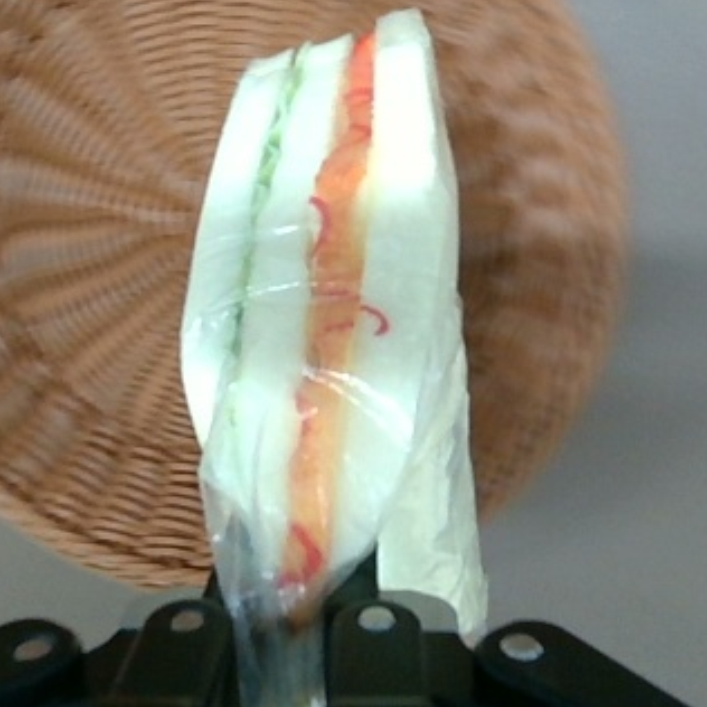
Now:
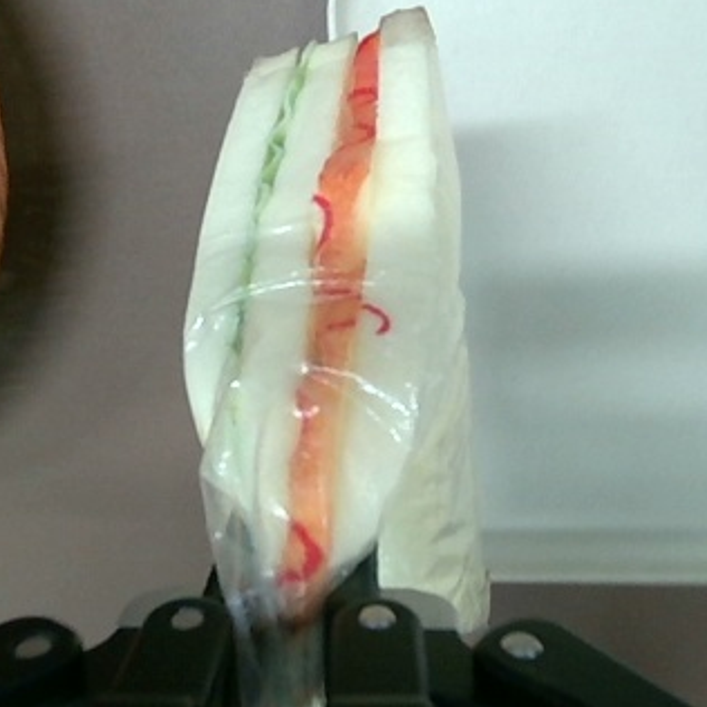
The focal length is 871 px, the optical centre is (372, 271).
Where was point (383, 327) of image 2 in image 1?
moved
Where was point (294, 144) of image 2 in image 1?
moved
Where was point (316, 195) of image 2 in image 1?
moved
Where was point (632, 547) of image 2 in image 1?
out of view
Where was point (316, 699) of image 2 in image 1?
moved
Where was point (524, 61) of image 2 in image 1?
out of view
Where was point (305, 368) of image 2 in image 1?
moved
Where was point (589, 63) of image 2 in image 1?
out of view
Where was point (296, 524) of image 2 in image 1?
moved
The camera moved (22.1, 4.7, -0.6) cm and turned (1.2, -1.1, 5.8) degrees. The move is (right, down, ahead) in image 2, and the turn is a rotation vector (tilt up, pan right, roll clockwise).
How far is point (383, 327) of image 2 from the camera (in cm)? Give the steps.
In image 1: it moved, so can't triangulate
Estimated depth: about 14.7 cm
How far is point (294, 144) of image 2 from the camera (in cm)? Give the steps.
In image 1: it moved, so can't triangulate
Estimated depth: about 18.0 cm
